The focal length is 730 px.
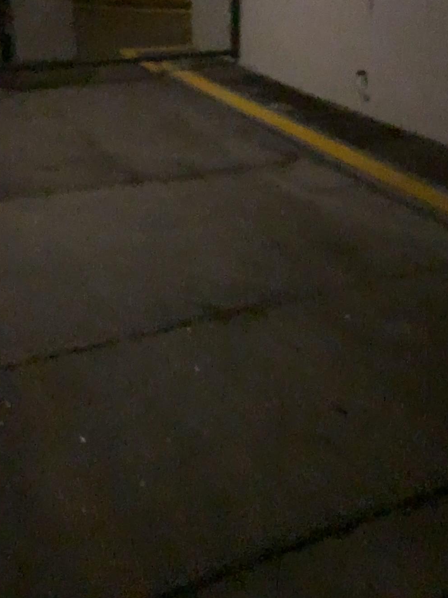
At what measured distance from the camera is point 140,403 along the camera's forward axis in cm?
236

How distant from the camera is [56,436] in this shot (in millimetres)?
2212

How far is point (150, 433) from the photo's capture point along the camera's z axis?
7.29 feet

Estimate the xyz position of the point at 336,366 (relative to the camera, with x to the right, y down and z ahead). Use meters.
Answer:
(0.39, 0.23, 2.55)

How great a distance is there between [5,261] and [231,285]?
3.52 ft

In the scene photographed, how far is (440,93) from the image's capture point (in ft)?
15.3

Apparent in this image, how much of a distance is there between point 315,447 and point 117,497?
0.59 meters

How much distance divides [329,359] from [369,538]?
844mm

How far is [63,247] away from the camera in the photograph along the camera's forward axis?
3.52m

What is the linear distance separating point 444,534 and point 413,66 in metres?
3.75

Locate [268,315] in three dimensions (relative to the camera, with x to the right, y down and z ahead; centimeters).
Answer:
(18, 7, 289)

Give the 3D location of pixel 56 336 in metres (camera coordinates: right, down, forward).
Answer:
(-0.63, 0.14, 2.76)

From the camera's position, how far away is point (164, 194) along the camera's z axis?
4.28 m

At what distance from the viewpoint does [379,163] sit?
471 cm

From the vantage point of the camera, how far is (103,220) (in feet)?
12.6

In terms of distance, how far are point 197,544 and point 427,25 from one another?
3944 millimetres

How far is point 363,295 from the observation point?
10.0 feet

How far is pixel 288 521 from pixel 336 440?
1.21ft
